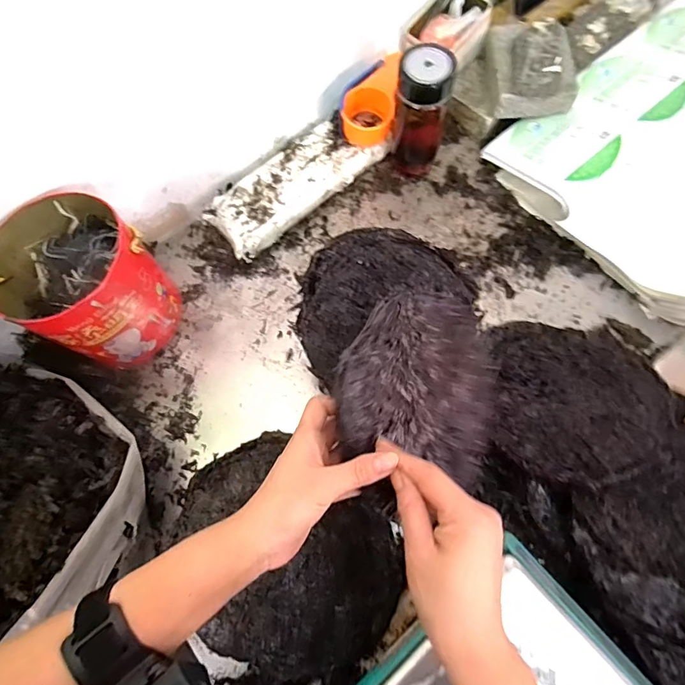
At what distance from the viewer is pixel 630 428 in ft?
1.70

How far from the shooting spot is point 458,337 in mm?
423

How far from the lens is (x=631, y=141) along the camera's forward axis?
68.5 centimetres

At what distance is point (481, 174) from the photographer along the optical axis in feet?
2.48

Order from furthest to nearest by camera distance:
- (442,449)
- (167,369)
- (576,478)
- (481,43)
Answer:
(481,43) → (167,369) → (576,478) → (442,449)

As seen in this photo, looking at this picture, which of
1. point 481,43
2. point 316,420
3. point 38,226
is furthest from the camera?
point 481,43

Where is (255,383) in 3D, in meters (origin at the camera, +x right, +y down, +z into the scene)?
(-0.124, 0.058, 0.654)

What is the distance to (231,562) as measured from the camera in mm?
296

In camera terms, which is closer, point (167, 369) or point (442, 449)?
point (442, 449)

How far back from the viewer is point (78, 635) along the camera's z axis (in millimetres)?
272

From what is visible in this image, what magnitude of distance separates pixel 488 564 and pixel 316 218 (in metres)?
0.58

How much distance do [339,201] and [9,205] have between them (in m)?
0.45

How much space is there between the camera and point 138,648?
275mm

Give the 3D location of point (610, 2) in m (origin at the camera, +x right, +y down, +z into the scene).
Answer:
(0.467, -0.594, 0.805)

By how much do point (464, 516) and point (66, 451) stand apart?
47.3cm

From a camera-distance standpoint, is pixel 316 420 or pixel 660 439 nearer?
pixel 316 420

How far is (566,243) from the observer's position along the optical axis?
70.3 cm

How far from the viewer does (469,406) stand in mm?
440

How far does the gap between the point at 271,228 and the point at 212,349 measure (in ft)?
0.66

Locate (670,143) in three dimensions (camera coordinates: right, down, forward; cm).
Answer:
(48.8, -29.6, 68.6)

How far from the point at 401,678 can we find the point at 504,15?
3.241ft

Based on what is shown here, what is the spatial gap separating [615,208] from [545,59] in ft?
0.82

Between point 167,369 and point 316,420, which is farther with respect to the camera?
point 167,369
